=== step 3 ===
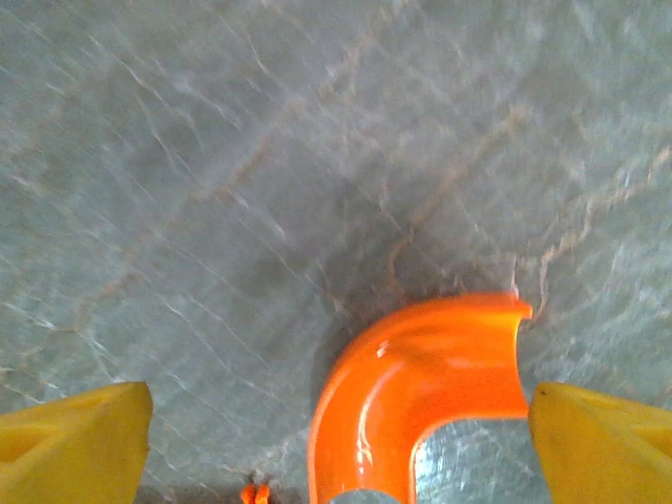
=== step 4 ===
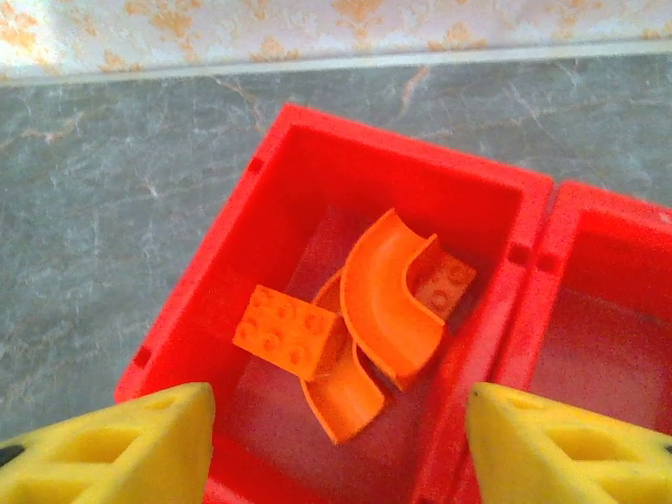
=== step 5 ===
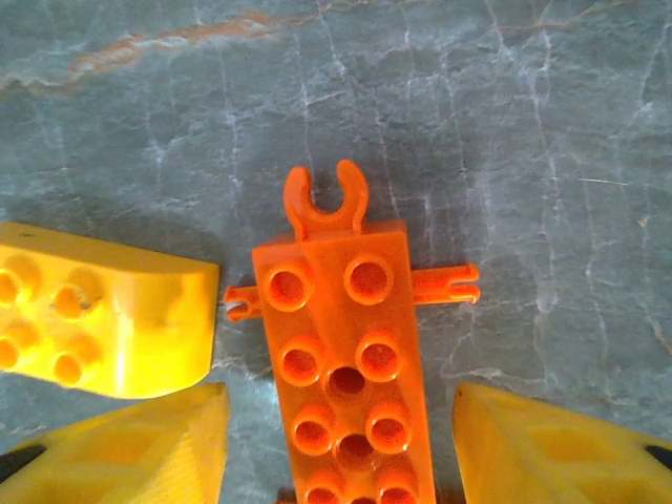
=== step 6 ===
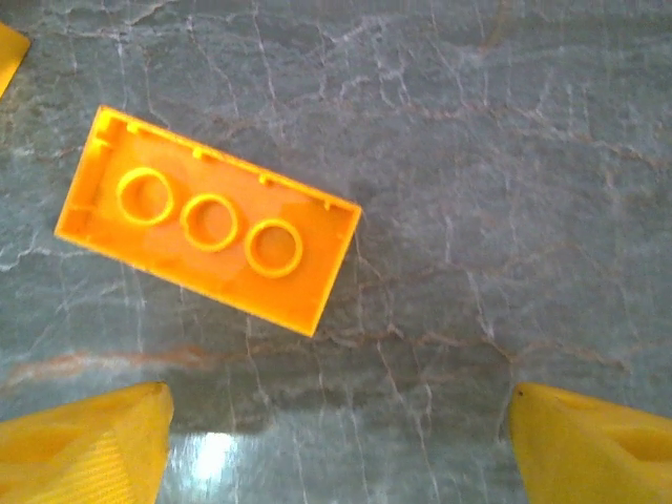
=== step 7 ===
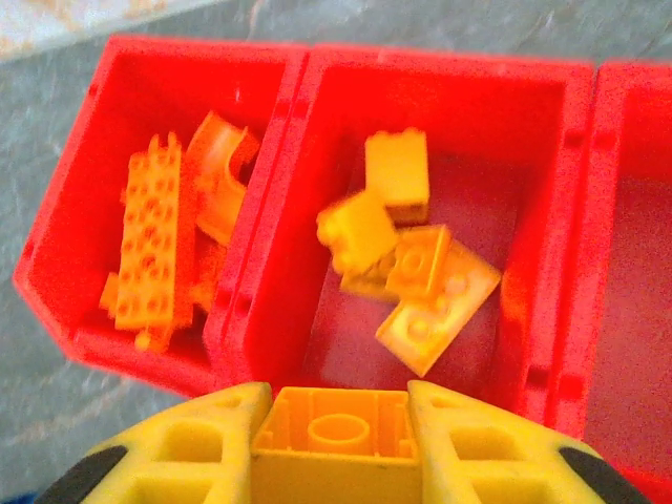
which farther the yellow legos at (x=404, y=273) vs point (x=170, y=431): The yellow legos at (x=404, y=273).
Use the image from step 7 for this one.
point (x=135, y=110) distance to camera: 235 mm.
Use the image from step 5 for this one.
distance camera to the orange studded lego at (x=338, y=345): 85 mm.
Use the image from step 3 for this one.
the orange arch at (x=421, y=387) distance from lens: 122 mm.
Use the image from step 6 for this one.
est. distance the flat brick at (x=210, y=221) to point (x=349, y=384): 55 mm.
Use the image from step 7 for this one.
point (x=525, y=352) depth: 141 mm.
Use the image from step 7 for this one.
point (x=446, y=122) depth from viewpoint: 206 mm.
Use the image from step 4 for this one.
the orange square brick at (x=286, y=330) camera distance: 188 mm.
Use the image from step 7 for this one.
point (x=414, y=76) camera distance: 180 mm.
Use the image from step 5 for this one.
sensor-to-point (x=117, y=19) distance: 98 mm.
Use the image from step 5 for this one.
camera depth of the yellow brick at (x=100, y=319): 93 mm.
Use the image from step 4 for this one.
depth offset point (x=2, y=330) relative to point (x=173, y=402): 184 mm.
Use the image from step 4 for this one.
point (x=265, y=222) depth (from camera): 188 mm.
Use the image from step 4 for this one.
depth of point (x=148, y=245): 268 mm.
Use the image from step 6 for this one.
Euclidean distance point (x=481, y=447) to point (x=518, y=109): 90 mm.
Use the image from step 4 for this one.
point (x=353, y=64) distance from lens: 296 mm.
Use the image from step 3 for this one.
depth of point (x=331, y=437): 123 mm.
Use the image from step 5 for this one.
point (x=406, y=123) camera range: 92 mm.
